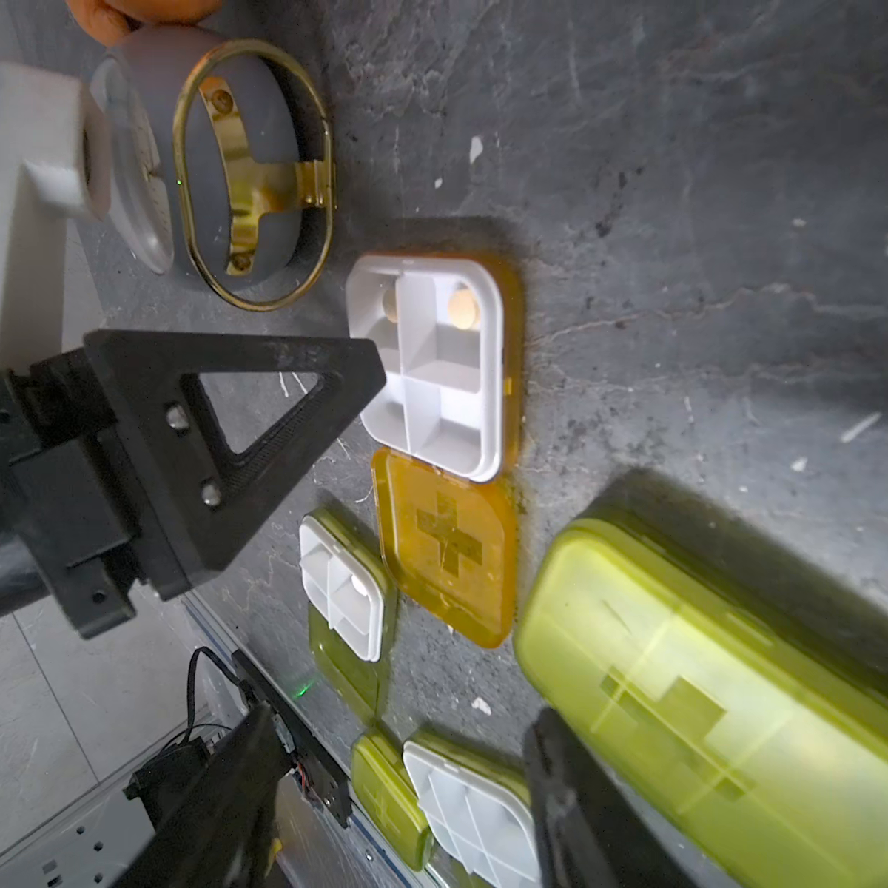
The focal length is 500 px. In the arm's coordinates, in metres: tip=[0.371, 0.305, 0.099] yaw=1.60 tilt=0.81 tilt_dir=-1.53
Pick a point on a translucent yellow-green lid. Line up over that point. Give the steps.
Translucent yellow-green lid: pixel (383, 787)
Where the gripper would land: (593, 558)
Gap right in the picture: about -0.102 m
Gap up in the picture: about -0.233 m
Picture right, in the arm's axes = (cos(yaw), sin(yaw)) = (cos(1.60), sin(1.60)) = (-0.029, 1.000)
Picture up, in the arm's axes = (-sin(yaw), cos(yaw)) = (-1.000, -0.029)
Move = gap right * picture right + gap up * picture up = -0.102 * (-0.029, 1.000) + (-0.233) * (-1.000, -0.029) = (0.236, -0.095) m
Target = tip + move = (0.371, 0.305) + (0.236, -0.095) = (0.607, 0.210) m
Distance to move = sqrt(0.236^2 + (-0.095)^2) = 0.254 m
Lined up to begin with (within 0.02 m)? 0.254 >= 0.02, so no
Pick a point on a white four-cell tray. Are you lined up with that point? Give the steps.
White four-cell tray: pixel (422, 303)
Where the gripper would land: (593, 558)
Gap right in the picture: about -0.066 m
Gap up in the picture: about 0.055 m
Picture right, in the arm's axes = (cos(yaw), sin(yaw)) = (cos(1.60), sin(1.60)) = (-0.029, 1.000)
Picture up, in the arm's axes = (-sin(yaw), cos(yaw)) = (-1.000, -0.029)
Move = gap right * picture right + gap up * picture up = -0.066 * (-0.029, 1.000) + 0.055 * (-1.000, -0.029) = (-0.053, -0.068) m
Target = tip + move = (0.371, 0.305) + (-0.053, -0.068) = (0.318, 0.237) m
Distance to move = sqrt((-0.053)^2 + (-0.068)^2) = 0.086 m
Lined up (within 0.02 m)? 0.086 >= 0.02, so no
